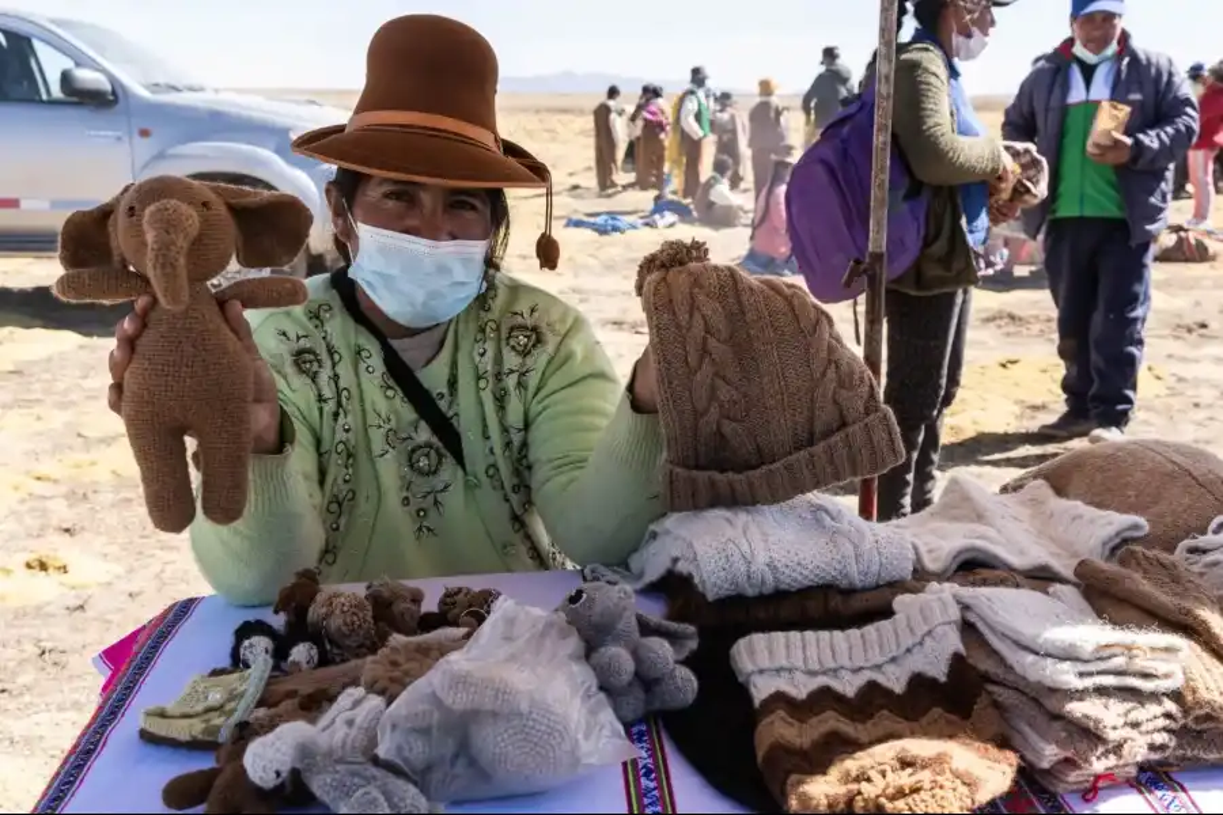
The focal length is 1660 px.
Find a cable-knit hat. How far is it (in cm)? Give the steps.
Pixel: (756, 387)
Endpoints: (647, 257), (837, 482)
Size in pixels = √((837 - 647)² + (482 - 257)²) = 294 px
Real size ≈ 28.5 cm
Distance = focal length × real size / size in pixels = 1660 × 28.5 / 294 = 160.9 cm
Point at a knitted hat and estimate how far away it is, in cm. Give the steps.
Pixel: (859, 687)
Endpoints: (756, 712), (968, 666)
Size in pixels = √((968 - 756)² + (712 - 666)²) = 217 px
Real size ≈ 18.5 cm
Distance = focal length × real size / size in pixels = 1660 × 18.5 / 217 = 141.5 cm
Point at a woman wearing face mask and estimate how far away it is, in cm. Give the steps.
Pixel: (428, 361)
Endpoints: (428, 15), (428, 573)
Size in pixels = 573 - 15 = 558 px
Real size ≈ 59.8 cm
Distance = focal length × real size / size in pixels = 1660 × 59.8 / 558 = 177.9 cm
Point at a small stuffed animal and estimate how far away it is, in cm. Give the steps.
Pixel: (186, 325)
Endpoints: (181, 178), (189, 523)
Size in pixels = √((189 - 181)² + (523 - 178)²) = 345 px
Real size ≈ 29.0 cm
Distance = focal length × real size / size in pixels = 1660 × 29.0 / 345 = 139.5 cm
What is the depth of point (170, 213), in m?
1.355
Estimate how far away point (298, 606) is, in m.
1.541
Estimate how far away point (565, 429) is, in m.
1.802
